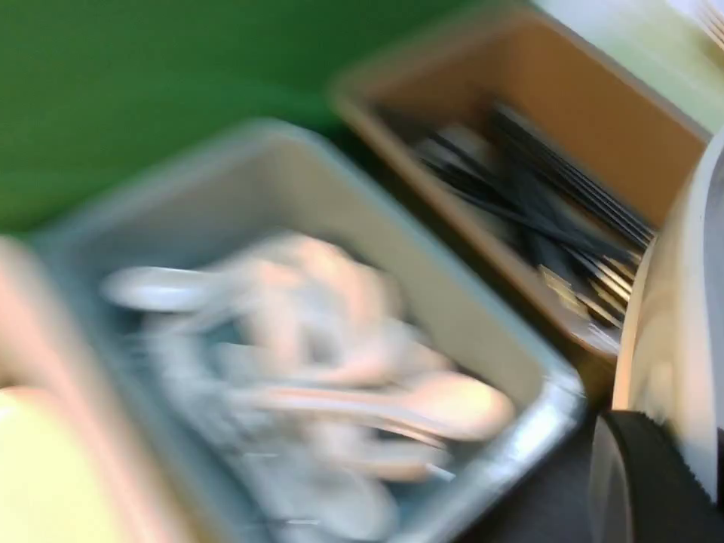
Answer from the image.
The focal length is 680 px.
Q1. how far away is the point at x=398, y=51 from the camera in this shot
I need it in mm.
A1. 585 mm

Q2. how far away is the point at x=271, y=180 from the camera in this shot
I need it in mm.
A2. 539 mm

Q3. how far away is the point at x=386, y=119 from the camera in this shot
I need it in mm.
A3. 587 mm

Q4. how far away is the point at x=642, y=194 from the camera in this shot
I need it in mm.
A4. 622 mm

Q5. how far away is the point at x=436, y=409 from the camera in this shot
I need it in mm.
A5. 469 mm

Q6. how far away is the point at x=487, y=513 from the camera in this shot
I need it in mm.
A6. 453 mm

